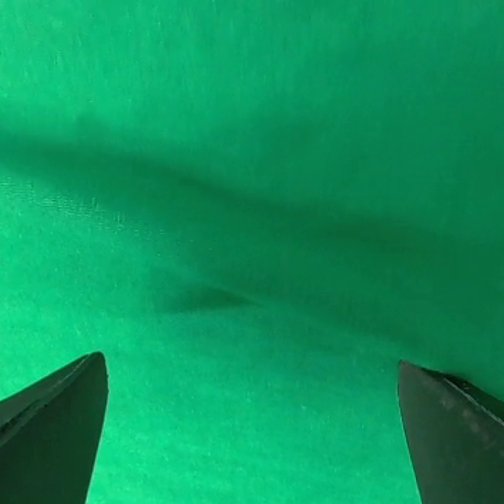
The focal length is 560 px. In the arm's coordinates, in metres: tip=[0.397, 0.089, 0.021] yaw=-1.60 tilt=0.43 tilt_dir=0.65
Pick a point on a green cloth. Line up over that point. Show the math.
Green cloth: pixel (256, 176)
Where the gripper would land: (260, 347)
Error right in the image ≈ 0.000 m
Error up in the image ≈ 0.050 m
Image right, in the arm's axes = (cos(yaw), sin(yaw)) = (cos(-1.60), sin(-1.60)) = (-0.029, -1.000)
Image up, in the arm's axes = (-sin(yaw), cos(yaw)) = (1.000, -0.029)
Move = error right * image right + error up * image up = 0.000 * (-0.029, -1.000) + 0.050 * (1.000, -0.029) = (0.050, -0.001) m
Target = tip + move = (0.397, 0.089) + (0.050, -0.001) = (0.447, 0.088) m
Distance to move = sqrt(0.050^2 + (-0.001)^2) = 0.050 m
Lined up to begin with (within 0.02 m)? 0.050 >= 0.02, so no
